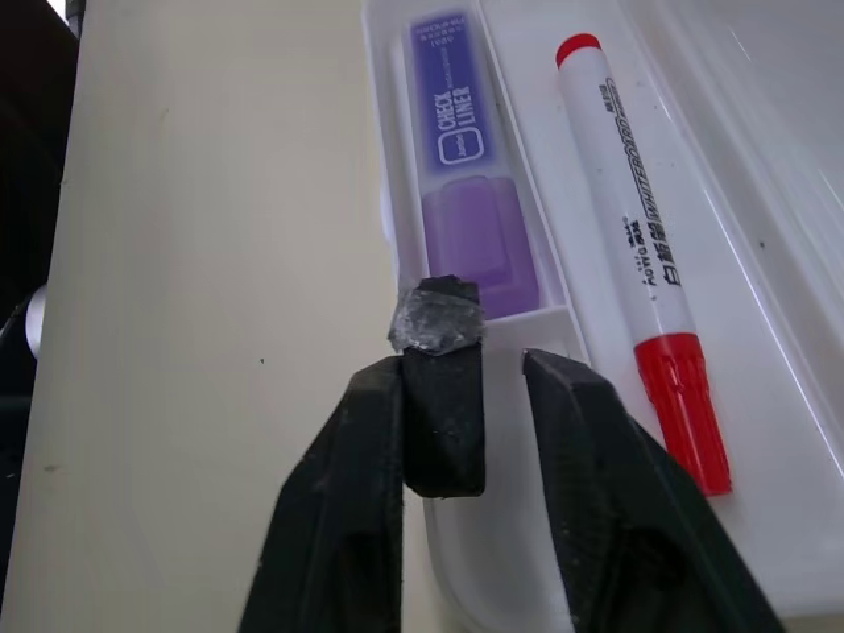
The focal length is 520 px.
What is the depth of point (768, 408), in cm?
11.6
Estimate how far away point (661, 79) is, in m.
0.155
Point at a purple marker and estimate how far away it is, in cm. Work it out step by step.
Position in the image: (476, 238)
Edges: (419, 177), (506, 157)
Span in pixels = √((506 − 419)² + (177 − 157)²) = 89 px
Physical span ≈ 2.4 cm
Distance from the camera = focal length × physical span / span in pixels = 520 × 2.4 / 89 = 14.0 cm
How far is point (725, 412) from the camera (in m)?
0.118
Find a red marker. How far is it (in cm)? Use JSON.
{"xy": [669, 355], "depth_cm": 11.2}
